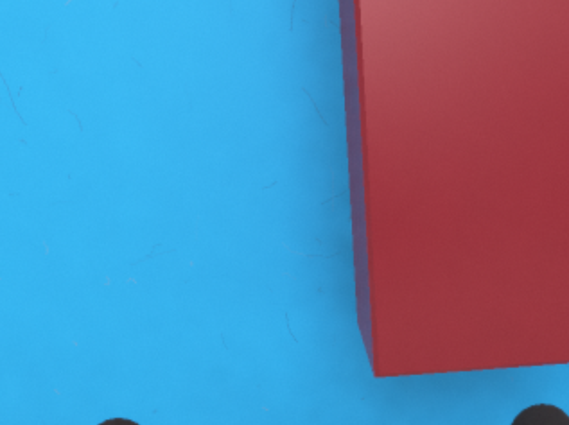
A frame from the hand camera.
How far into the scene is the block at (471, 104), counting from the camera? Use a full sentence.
Seen from the camera, the block at (471, 104) lies at a depth of 17.8 cm.

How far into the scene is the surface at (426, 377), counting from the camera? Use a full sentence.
Seen from the camera, the surface at (426, 377) lies at a depth of 24.5 cm.

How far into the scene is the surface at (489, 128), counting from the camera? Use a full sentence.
Seen from the camera, the surface at (489, 128) lies at a depth of 17.8 cm.

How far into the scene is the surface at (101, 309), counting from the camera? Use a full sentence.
Seen from the camera, the surface at (101, 309) lies at a depth of 24.5 cm.

